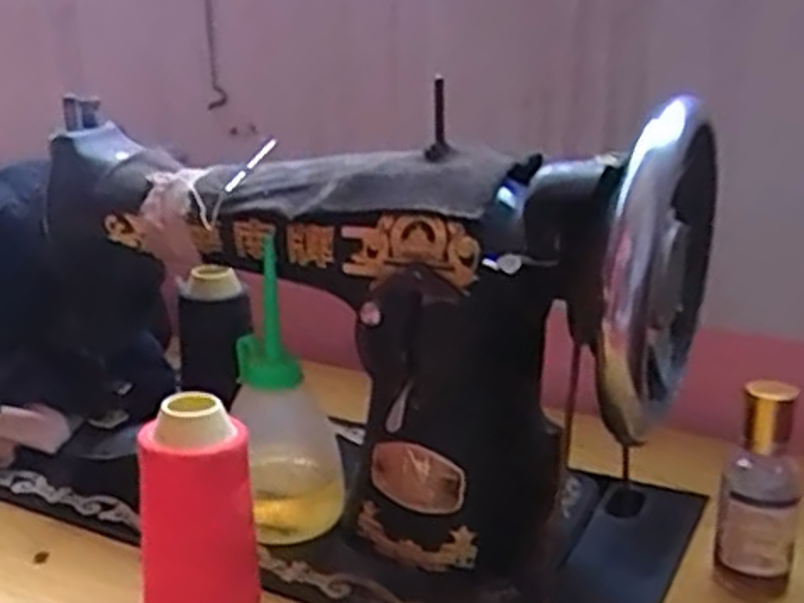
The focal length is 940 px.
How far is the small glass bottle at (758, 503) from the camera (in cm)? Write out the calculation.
Edges: (776, 381), (746, 598)
True size ≈ 9.5 cm
Size in the image = √((776 - 746)² + (598 - 381)²) = 219 px
Depth = focal length · true size / size in the image = 940 · 9.5 / 219 = 40.8 cm
